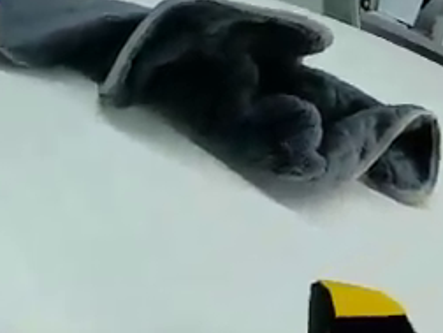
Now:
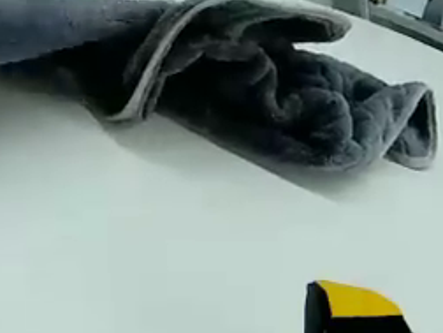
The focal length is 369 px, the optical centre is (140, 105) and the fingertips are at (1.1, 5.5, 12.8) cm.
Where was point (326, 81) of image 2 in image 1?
[314, 94]
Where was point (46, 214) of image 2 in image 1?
[35, 212]
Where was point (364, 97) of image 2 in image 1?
[350, 114]
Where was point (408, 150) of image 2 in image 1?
[397, 181]
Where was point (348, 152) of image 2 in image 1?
[308, 163]
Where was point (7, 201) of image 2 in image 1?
out of view
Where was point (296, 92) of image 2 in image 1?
[268, 96]
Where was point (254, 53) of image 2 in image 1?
[242, 60]
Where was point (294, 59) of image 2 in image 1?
[292, 72]
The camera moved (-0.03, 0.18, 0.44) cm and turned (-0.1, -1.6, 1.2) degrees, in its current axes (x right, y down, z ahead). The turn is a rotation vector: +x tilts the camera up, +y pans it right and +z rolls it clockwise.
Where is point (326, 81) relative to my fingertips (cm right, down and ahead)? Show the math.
Same point in image 1: (314, 94)
Lens distortion: too large to triangulate
Depth by eye ≈ 25.3 cm
Right of the camera ≈ 14.0 cm
Down from the camera ≈ -1.8 cm
Offset = (right, down, depth) − fingertips = (14.0, -1.8, 25.3) − (1.1, 5.5, 12.8) = (12.9, -7.3, 12.5) cm
Would the fingertips close on that exact spot? no
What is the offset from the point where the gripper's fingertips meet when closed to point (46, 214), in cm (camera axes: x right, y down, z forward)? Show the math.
Same point in image 1: (35, 212)
Lens distortion: small
Corrected for the turn = (35, 212) rotated by (0.1, 1.6, -1.2) degrees = (48, 213)
Shift in x = 48 − 46 = 2 px, too small to triangulate
Depth by eye ≈ 17.8 cm
Right of the camera ≈ -4.8 cm
Down from the camera ≈ 5.5 cm
Offset = (right, down, depth) − fingertips = (-4.8, 5.5, 17.8) − (1.1, 5.5, 12.8) = (-5.9, 0.0, 5.0) cm
Would the fingertips close on that exact spot? no
